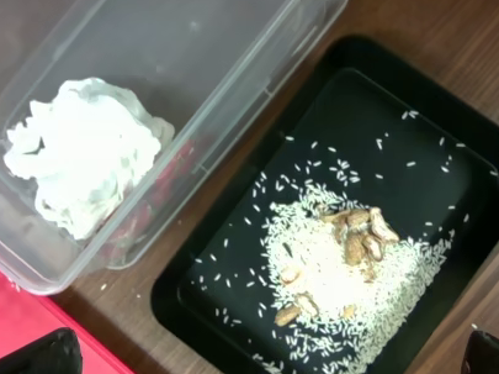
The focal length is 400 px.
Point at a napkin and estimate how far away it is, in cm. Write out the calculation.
Position in the image: (83, 148)
Opposite edges: (33, 203), (129, 89)
Apparent span = √((129 − 33)² + (203 − 89)²) = 149 px
True span ≈ 12.0 cm
Depth = focal length × true span / apparent span = 400 × 12.0 / 149 = 32.2 cm
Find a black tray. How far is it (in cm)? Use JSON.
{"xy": [497, 167], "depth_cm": 32.5}
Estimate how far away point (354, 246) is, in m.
0.318
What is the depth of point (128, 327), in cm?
34.0
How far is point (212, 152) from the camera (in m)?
0.336
